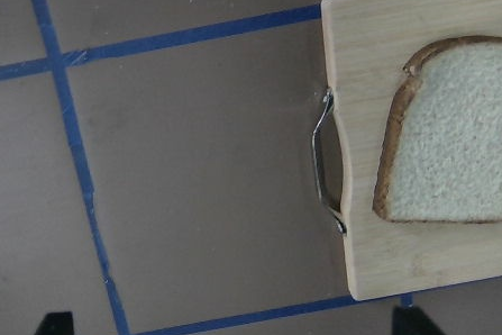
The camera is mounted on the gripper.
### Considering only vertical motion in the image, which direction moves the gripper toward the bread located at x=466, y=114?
Up

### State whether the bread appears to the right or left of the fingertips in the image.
Right

